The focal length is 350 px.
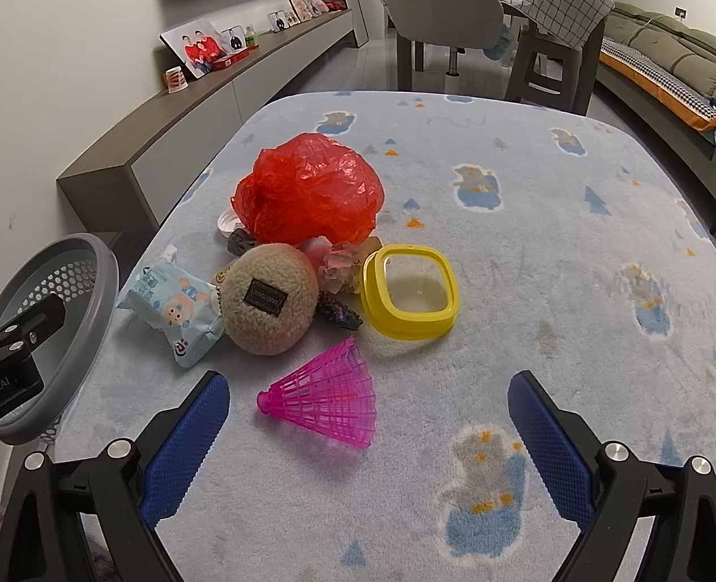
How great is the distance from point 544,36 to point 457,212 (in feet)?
4.928

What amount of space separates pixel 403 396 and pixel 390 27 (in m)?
4.073

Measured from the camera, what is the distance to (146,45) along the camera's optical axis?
809 mm

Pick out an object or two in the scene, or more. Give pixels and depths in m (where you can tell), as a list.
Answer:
- wet wipes pack (172,306): 0.226 m
- pink shuttlecock (331,396): 0.206 m
- grey chair (444,14): 0.727 m
- yellow lid (410,292): 0.266 m
- light blue fluffy cover (566,241): 0.291 m
- sofa (696,65)

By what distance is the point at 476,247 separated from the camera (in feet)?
0.961

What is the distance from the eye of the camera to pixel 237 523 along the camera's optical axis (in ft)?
0.542

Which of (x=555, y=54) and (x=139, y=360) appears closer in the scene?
(x=139, y=360)

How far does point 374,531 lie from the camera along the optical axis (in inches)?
6.37

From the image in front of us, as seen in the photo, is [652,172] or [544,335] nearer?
[544,335]

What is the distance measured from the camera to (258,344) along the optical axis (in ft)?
0.705

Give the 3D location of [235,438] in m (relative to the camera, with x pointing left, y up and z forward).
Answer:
(0.080, -0.095, 0.201)

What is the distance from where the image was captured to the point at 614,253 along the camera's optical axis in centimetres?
27.8

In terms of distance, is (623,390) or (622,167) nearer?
(623,390)

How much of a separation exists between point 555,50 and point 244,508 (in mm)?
1698

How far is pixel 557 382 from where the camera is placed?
208 millimetres

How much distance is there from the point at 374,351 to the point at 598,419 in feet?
0.551

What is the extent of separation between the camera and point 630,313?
9.22 inches

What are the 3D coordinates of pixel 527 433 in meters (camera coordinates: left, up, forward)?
(-0.052, -0.044, 0.092)
